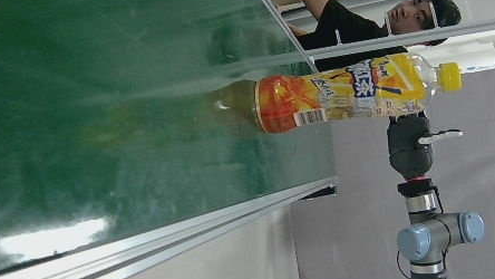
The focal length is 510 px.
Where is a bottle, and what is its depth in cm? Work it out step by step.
Pixel: (391, 85)
Edges: (352, 65), (361, 116)
Apparent span = √((361 − 352)² + (116 − 65)²) = 52 px
Real span ≈ 5.9 cm
Distance = focal length × real span ÷ apparent span = 510 × 5.9 ÷ 52 = 57.9 cm
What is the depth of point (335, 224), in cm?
169.4
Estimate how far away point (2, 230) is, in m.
0.167
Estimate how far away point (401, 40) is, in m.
1.681
